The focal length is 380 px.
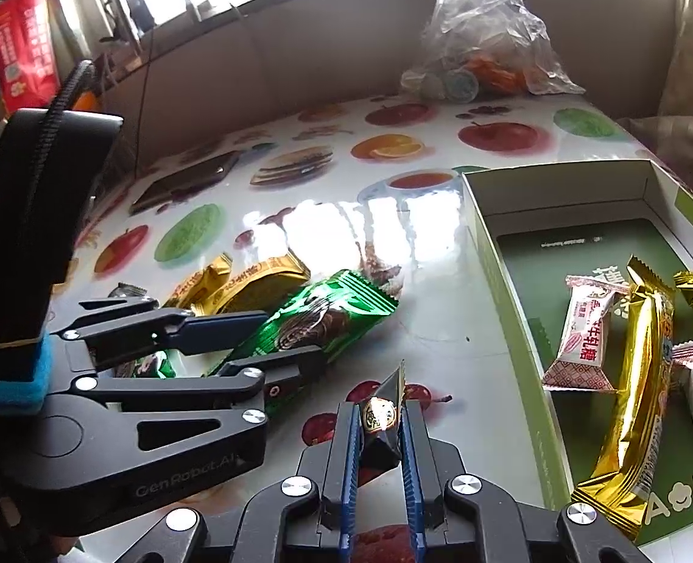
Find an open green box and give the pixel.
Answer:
(492,267)

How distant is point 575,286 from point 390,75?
0.506 m

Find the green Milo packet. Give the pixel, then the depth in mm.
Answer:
(327, 309), 181 mm

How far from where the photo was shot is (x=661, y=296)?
131 millimetres

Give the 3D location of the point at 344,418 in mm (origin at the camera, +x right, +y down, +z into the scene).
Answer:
(-1, 40, 106)

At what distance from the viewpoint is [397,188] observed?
0.299 metres

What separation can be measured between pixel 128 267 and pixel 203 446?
0.323m

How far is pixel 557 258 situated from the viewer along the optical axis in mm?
195

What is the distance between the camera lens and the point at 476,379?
0.159m

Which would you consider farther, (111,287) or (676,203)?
(111,287)

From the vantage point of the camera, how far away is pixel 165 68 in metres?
0.551

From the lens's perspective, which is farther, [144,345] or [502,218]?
[502,218]

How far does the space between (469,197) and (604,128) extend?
257mm

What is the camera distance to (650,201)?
19.9 cm

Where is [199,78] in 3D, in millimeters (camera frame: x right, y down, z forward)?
(-267, -366, 565)

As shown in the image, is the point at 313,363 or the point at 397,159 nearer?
the point at 313,363

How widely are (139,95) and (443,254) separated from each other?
2.209 feet

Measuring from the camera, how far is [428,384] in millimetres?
165

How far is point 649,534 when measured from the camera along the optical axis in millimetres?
80
